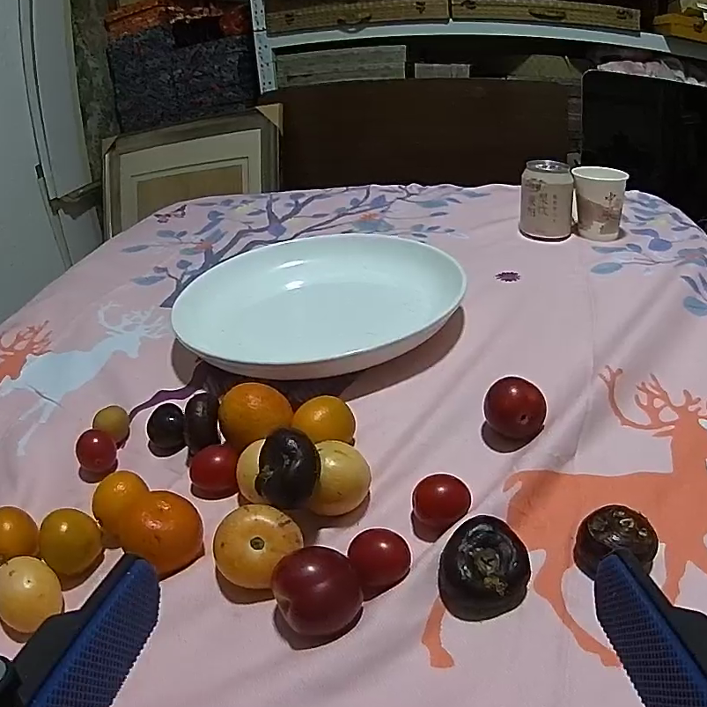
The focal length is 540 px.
If you crop this photo from the top edge downward, is the paper cup the last of the two to be cut away, compared with the shrivelled dark fruit at (482, 576)?
A: yes
B: no
B
If the paper cup and the shrivelled dark fruit at (482, 576) swapped places, which way would the shrivelled dark fruit at (482, 576) have to move across the image, right or left?
A: right
B: left
A
Treating the picture as a map oriented with south at the top, which is further south: the paper cup or the shrivelled dark fruit at (482, 576)?
A: the shrivelled dark fruit
B: the paper cup
B
If a detector's box slid from the shrivelled dark fruit at (482, 576) onto the paper cup by mistake, did it slide left or right?
A: left
B: right
B
With a depth crop keeping only points farther than some threshold, which of the paper cup or the shrivelled dark fruit at (482, 576) could be kept while the other is removed?
A: the paper cup
B: the shrivelled dark fruit
A
